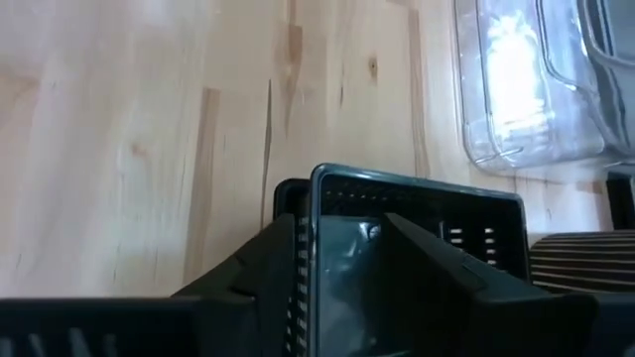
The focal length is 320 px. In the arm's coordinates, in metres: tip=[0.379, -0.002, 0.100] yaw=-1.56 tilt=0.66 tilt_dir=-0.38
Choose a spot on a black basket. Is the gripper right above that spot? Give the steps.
Black basket: at (472, 216)
Spot straight below the gripper: (283, 244)
Error right in the picture ≈ 0.110 m
Error up in the picture ≈ 0.018 m
Picture right, in the arm's axes = (cos(yaw), sin(yaw)) = (cos(-1.56), sin(-1.56)) = (0.011, -1.000)
Picture up, in the arm's axes = (-sin(yaw), cos(yaw)) = (1.000, 0.011)
Move = error right × picture right + error up × picture up = 0.110 × (0.011, -1.000) + 0.018 × (1.000, 0.011) = (0.019, -0.110) m
New position = tip + move = (0.379, -0.002) + (0.019, -0.110) = (0.398, -0.112) m
Length of the move = √(0.019² + (-0.110)²) = 0.112 m
Lined up (within 0.02 m)? 0.112 ≥ 0.02, so no
